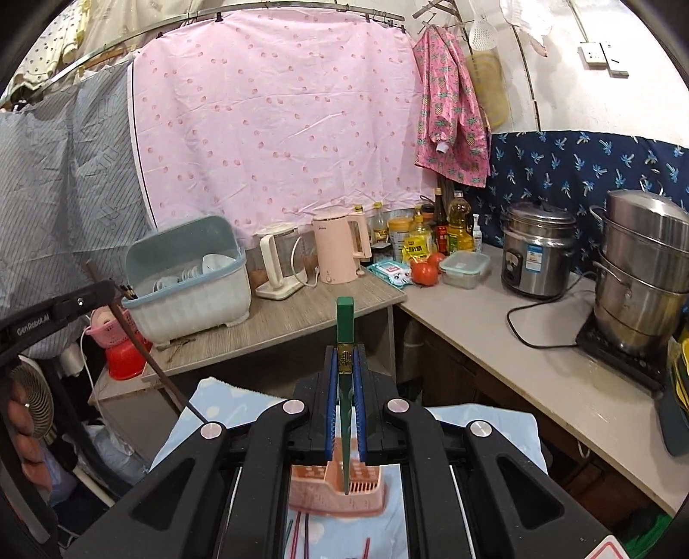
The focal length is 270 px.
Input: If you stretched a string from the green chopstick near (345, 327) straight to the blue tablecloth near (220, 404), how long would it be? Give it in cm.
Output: 54.0
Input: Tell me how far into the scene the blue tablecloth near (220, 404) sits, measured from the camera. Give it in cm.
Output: 50.9
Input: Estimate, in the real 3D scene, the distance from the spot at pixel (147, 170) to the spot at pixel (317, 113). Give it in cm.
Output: 65.9
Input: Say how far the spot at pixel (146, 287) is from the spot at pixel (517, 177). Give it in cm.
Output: 144.4
